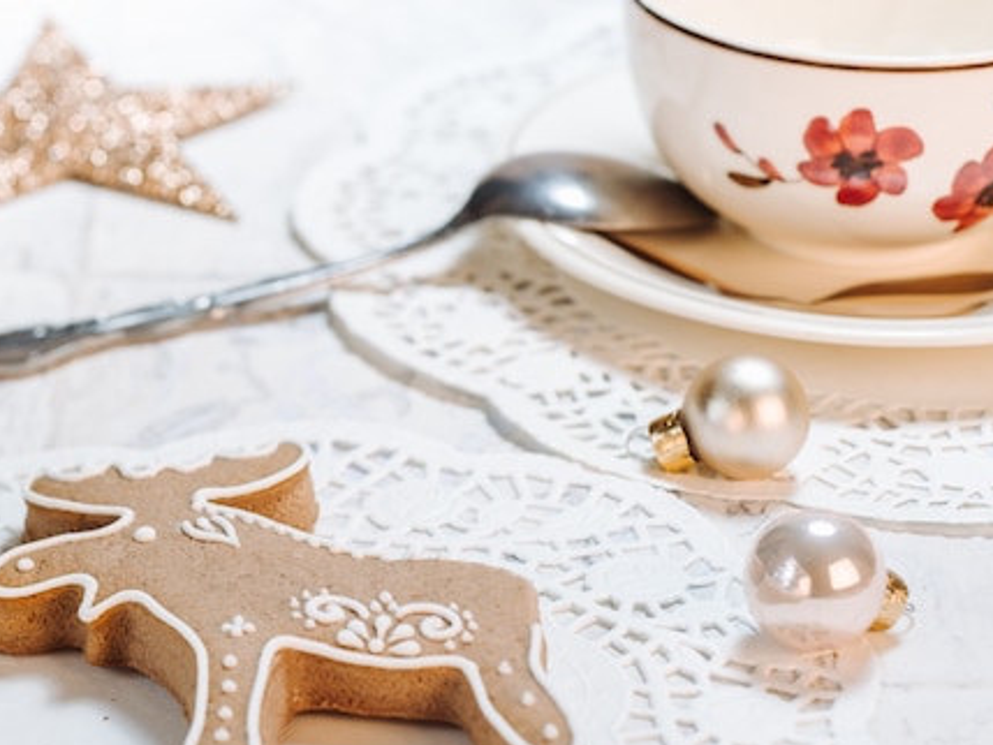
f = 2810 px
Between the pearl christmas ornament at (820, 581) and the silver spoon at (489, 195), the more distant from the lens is the silver spoon.
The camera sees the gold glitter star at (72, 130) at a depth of 21.4 inches.
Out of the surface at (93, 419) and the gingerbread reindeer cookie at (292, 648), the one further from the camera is the surface at (93, 419).
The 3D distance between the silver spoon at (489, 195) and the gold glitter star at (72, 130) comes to 3.8 inches.
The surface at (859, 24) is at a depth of 20.1 inches.
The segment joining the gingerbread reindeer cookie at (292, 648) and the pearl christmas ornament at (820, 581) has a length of 2.9 inches.
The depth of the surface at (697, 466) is 17.1 inches.
